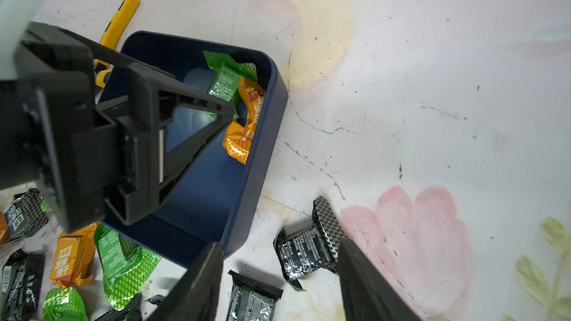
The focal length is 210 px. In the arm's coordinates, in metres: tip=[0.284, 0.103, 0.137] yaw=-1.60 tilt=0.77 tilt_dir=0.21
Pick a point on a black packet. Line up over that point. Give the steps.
Black packet: pixel (305, 251)
Where the gripper would land: (305, 222)
Gap right in the image ≈ 0.001 m
Gap up in the image ≈ -0.021 m
Image right, in the arm's axes = (cos(yaw), sin(yaw)) = (cos(-1.60), sin(-1.60)) = (-0.029, -1.000)
Image up, in the arm's axes = (-sin(yaw), cos(yaw)) = (1.000, -0.029)
Move = gap right · image right + gap up · image up = 0.001 · (-0.029, -1.000) + (-0.021) · (1.000, -0.029) = (-0.021, 0.000) m
Goal = tip + move = (0.284, 0.103) + (-0.021, 0.000) = (0.263, 0.103) m
Distance to move = √((-0.021)² + 0.000²) = 0.021 m
Lined up already (within 0.02 m)? 0.021 ≥ 0.02, so no
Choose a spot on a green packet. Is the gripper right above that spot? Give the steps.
Green packet: pixel (227, 77)
Where the gripper would land: (305, 222)
Gap right in the image ≈ -0.082 m
Gap up in the image ≈ 0.145 m
Image right, in the arm's axes = (cos(yaw), sin(yaw)) = (cos(-1.60), sin(-1.60)) = (-0.029, -1.000)
Image up, in the arm's axes = (-sin(yaw), cos(yaw)) = (1.000, -0.029)
Move = gap right · image right + gap up · image up = -0.082 · (-0.029, -1.000) + 0.145 · (1.000, -0.029) = (0.147, 0.078) m
Goal = tip + move = (0.284, 0.103) + (0.147, 0.078) = (0.431, 0.181) m
Distance to move = √(0.147² + 0.078²) = 0.166 m
Lined up (within 0.02 m)? 0.166 ≥ 0.02, so no
